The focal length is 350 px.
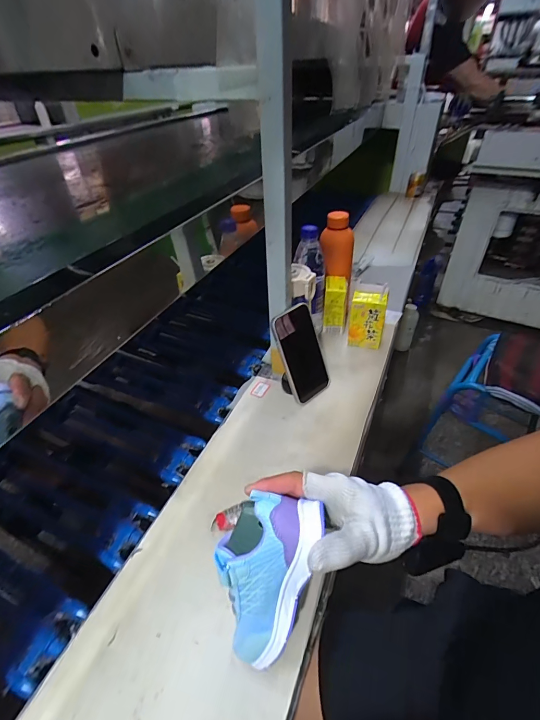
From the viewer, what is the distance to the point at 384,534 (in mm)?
324

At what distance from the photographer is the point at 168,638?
1.214 feet

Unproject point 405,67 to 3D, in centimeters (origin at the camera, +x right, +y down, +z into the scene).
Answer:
(52.9, -114.1, 136.6)

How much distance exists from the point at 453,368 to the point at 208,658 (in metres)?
1.578

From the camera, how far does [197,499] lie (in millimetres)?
482

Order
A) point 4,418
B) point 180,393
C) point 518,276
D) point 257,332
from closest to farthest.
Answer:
point 4,418, point 180,393, point 257,332, point 518,276

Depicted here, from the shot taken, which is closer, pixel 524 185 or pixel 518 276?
pixel 524 185

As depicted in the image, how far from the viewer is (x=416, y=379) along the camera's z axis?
1.578m

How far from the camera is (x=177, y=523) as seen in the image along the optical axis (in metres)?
0.454

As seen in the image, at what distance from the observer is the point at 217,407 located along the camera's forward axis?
2.288 feet

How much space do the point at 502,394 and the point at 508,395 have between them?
13 mm

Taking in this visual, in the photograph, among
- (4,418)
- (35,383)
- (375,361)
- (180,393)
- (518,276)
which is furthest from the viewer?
(518,276)

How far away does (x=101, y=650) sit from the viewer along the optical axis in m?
0.368

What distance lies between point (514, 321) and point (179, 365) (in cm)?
183.3

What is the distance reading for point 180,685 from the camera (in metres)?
0.345

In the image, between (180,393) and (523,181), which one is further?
(523,181)

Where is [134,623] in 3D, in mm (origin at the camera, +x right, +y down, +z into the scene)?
(-148, 288, 382)

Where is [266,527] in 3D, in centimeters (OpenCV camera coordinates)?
(-0.4, 15.1, 31.7)

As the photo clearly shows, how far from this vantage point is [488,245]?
69.42 inches

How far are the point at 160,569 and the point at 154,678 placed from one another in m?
0.097

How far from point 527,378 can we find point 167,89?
1.023 meters

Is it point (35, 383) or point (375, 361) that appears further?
point (375, 361)

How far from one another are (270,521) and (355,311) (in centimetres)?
45.5
